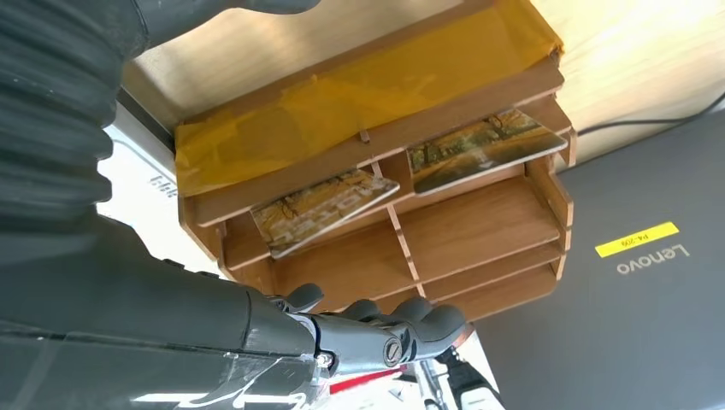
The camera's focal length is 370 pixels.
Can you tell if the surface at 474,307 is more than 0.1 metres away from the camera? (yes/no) Yes
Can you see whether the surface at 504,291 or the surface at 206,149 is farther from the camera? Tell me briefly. The surface at 504,291 is more distant.
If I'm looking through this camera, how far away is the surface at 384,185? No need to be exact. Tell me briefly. Looks like 0.14 metres.
